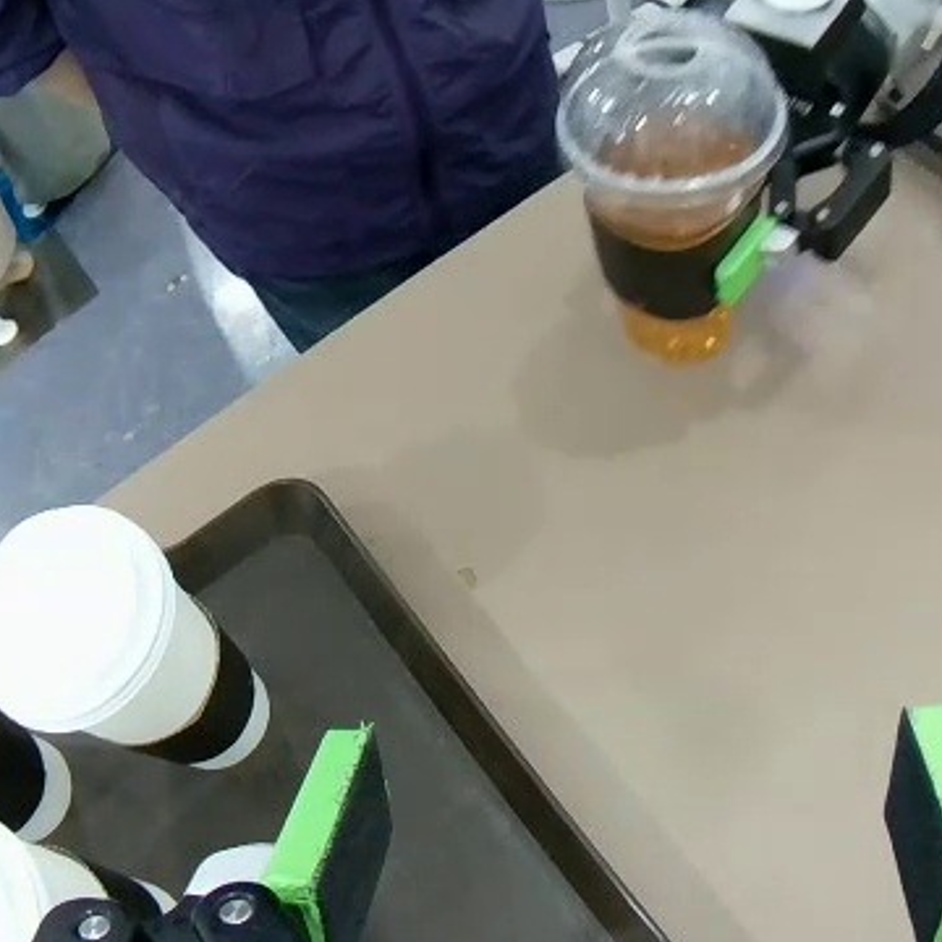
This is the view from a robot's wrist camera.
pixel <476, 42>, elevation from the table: 6.0 cm
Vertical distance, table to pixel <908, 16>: 17.7 cm
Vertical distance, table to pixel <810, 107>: 15.0 cm
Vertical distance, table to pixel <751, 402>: 0.0 cm
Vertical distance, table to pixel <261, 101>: 8.6 cm
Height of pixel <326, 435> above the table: 0.0 cm
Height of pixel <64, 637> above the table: 17.7 cm
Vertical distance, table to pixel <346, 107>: 5.4 cm
